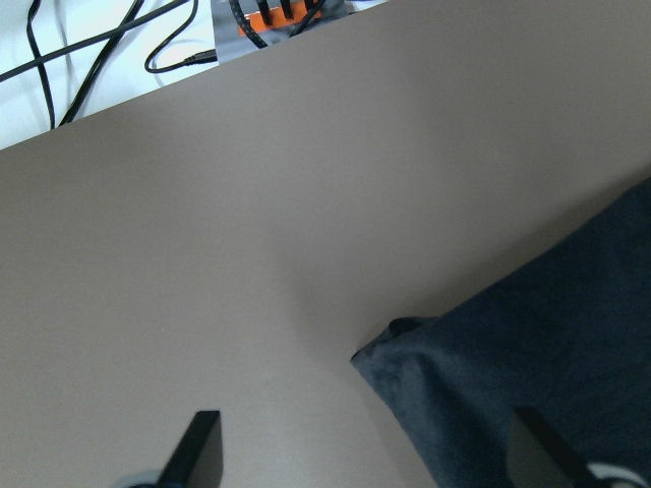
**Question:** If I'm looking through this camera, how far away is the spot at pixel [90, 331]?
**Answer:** I'd say 10.4 in.

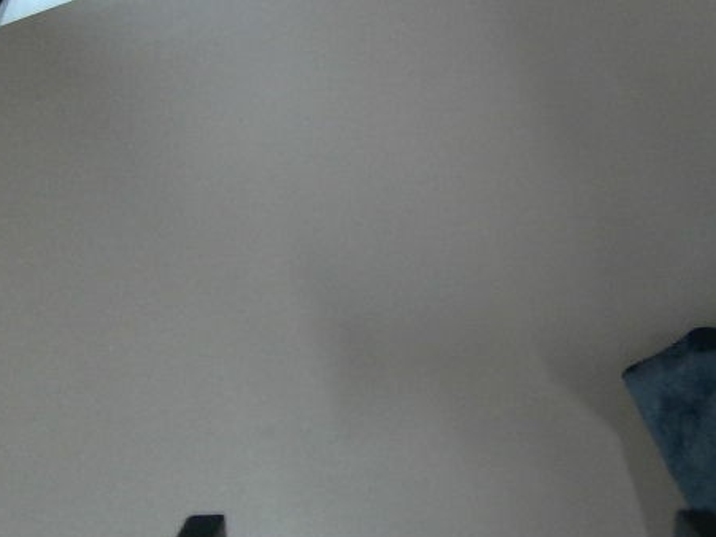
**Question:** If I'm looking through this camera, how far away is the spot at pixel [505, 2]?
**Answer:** I'd say 11.1 in.

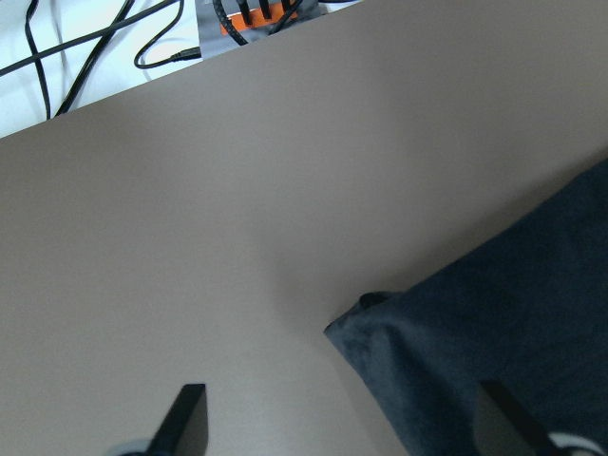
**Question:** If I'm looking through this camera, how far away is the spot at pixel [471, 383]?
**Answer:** I'd say 9.0 in.

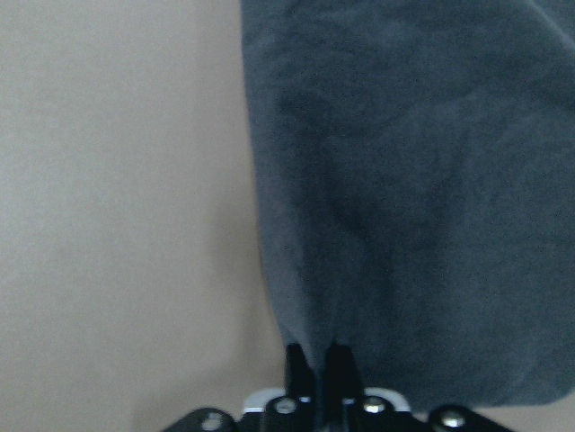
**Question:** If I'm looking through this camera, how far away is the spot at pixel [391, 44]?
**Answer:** I'd say 7.2 in.

